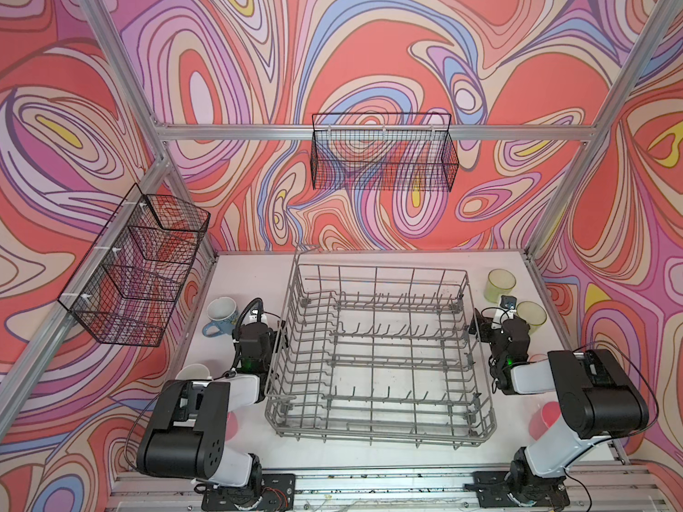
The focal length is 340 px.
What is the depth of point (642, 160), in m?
0.80
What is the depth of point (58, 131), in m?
0.63
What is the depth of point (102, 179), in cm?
74.1
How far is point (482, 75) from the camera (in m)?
0.85
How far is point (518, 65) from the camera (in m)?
0.83
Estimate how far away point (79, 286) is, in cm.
64.9
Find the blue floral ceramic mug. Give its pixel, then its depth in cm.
(221, 312), 96.9 cm
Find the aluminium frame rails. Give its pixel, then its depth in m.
(623, 487), 0.770 m
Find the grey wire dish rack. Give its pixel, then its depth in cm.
(358, 352), 95.5 cm
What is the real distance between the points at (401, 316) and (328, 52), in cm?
72.6
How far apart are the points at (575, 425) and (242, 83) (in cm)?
101.6
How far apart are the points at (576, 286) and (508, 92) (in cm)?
60.1
